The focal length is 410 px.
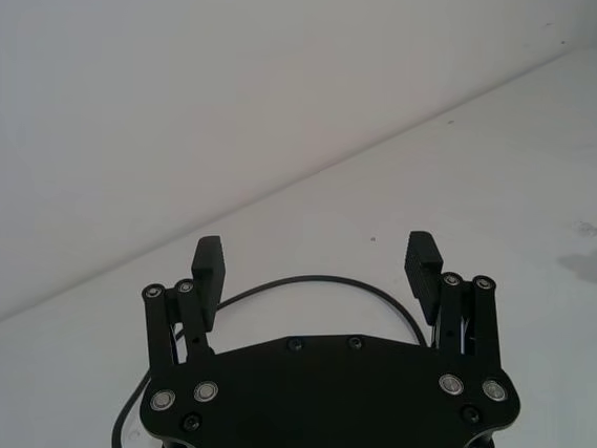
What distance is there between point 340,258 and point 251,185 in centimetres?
17.1

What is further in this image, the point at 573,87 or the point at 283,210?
the point at 573,87

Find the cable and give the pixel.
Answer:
[324,279]

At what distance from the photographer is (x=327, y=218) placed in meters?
0.461

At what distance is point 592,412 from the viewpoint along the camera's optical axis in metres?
0.238

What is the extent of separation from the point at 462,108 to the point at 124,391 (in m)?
0.627

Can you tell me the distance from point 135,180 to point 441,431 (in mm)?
407

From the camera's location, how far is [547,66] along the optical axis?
778 mm

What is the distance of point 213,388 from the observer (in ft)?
0.330

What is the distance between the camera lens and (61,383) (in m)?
0.354

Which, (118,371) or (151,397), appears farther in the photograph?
(118,371)

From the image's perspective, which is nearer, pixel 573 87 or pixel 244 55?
pixel 244 55

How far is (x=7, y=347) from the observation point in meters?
0.394

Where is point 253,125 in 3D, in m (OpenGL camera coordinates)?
(-0.053, 0.117, -0.489)

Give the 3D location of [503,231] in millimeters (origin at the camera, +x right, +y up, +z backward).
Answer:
(195, -7, -389)

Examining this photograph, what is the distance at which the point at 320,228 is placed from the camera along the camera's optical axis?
44.9 centimetres

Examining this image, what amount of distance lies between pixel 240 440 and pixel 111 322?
14.06 inches

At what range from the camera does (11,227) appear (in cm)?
38.0
